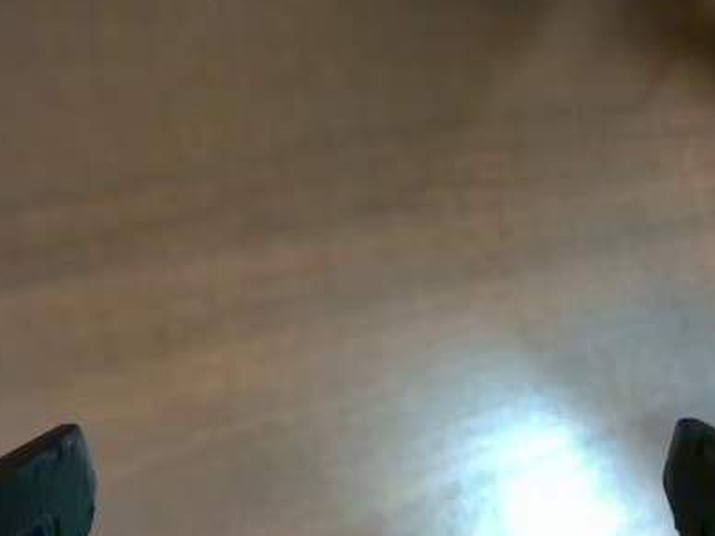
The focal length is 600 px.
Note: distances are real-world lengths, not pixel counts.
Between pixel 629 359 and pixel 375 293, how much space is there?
19.9cm

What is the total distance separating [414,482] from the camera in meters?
0.355

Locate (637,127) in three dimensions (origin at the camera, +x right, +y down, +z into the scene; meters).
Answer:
(0.201, -0.101, 0.412)

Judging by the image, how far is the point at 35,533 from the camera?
0.085 meters

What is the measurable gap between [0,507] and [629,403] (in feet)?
1.358

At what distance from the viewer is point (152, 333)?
1.001ft

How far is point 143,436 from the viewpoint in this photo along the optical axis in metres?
0.304

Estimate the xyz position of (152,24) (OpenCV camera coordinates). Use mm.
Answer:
(-104, -124, 303)

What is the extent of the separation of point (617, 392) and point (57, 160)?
1.220 ft

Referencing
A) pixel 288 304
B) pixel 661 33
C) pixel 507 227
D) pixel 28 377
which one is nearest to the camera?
pixel 28 377

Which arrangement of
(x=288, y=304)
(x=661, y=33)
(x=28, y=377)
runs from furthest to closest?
(x=661, y=33), (x=288, y=304), (x=28, y=377)

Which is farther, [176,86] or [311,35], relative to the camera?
[311,35]

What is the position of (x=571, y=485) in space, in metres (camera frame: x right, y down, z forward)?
(0.143, 0.145, 0.394)

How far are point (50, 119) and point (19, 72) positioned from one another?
25mm

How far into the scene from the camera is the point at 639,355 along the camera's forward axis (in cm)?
41.4

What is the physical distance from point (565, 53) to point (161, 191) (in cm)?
27.6

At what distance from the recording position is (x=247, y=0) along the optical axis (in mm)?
319

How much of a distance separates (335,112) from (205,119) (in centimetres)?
7.2

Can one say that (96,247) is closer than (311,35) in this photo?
Yes

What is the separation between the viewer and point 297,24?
0.328 meters

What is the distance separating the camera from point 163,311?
12.07 inches

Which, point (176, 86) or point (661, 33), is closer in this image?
point (176, 86)

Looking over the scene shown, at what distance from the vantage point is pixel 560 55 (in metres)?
0.389
